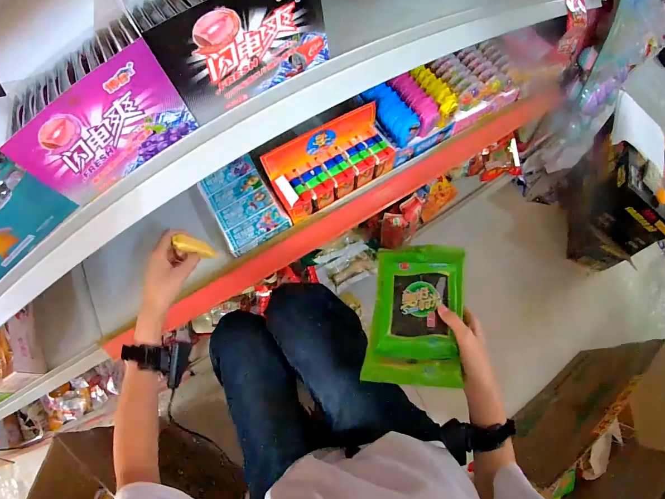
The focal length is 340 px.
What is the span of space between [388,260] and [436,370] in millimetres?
175

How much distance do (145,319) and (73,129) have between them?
28.9 centimetres

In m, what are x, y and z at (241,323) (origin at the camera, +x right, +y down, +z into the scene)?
(-0.159, 0.132, 0.583)

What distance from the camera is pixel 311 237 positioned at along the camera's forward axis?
0.60 meters

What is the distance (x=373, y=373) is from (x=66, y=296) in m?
0.60

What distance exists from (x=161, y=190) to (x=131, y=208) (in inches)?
1.39

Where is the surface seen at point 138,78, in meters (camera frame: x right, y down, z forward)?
(-0.134, -0.126, 0.195)

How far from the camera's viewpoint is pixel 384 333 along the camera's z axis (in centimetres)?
45.2

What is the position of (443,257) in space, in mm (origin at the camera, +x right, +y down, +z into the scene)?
(168, 12, 499)

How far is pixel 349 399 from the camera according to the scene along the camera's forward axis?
52.1 cm

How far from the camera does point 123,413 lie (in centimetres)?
33.8

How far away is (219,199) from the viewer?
0.56 m

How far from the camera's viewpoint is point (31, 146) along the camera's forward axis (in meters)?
0.17

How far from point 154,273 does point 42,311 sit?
365mm

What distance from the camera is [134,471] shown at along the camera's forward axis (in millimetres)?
310

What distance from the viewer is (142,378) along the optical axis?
0.38 meters

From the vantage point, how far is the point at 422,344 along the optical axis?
43.4 cm

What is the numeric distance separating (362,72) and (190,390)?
3.054 ft
